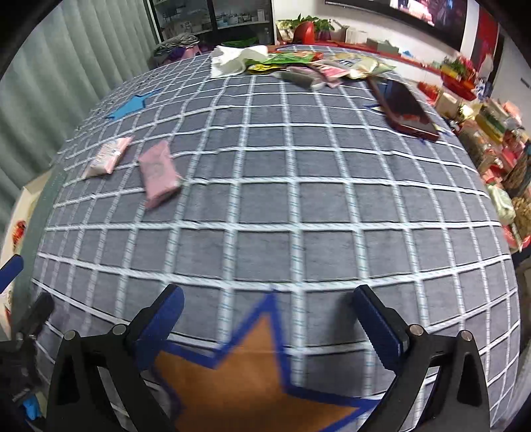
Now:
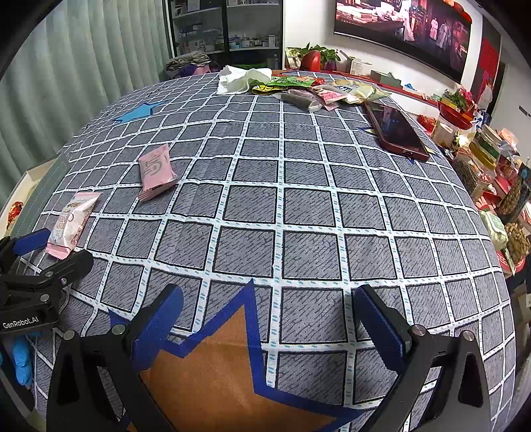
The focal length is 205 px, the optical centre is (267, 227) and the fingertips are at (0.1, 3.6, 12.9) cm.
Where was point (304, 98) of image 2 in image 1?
[305, 76]
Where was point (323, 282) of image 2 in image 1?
[343, 283]
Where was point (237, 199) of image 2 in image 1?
[249, 199]
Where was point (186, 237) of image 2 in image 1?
[200, 245]
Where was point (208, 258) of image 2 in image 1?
[226, 266]
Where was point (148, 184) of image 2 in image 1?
[152, 189]
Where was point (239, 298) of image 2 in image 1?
[263, 306]
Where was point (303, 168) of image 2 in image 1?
[314, 157]
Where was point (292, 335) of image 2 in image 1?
[317, 338]
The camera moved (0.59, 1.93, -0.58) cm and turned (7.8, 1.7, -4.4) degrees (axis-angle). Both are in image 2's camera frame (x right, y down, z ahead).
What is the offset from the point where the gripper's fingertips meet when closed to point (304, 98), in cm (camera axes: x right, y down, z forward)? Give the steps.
Same point in image 1: (305, 76)
Lens distortion: too large to triangulate
Estimated depth ≈ 25.5 cm
Right of the camera ≈ 5.4 cm
Down from the camera ≈ -18.9 cm
From the fingertips = (right, down, depth) - fingertips = (5.4, -18.9, 25.5) - (0.1, 3.6, 12.9) = (5.3, -22.5, 12.6) cm
If I closed now, would that point be between the fingertips? no
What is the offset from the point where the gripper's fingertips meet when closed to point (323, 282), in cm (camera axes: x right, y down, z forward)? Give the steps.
Same point in image 1: (343, 283)
Lens distortion: small
Without the rotation = (343, 283) rotated by (-7.8, -1.7, 4.4) degrees = (334, 319)
Shift in y = 319 - 282 = 37 px
Pixels from centre = 319 - 227 = 92 px
Depth = (focal length · move down - pixels from centre · move ahead) / shift = (205 · 1.93 - 92 · (-0.58)) / 37 = (395.65 - (-53.36)) / 37 = 449.01 / 37 = 12.1 cm
Right of the camera ≈ 3.5 cm
Down from the camera ≈ 3.4 cm
From the fingertips = (right, down, depth) - fingertips = (3.5, 3.4, 12.1) - (0.1, 3.6, 12.9) = (3.4, -0.2, -0.8) cm
If I closed now, would that point be between the fingertips? maybe
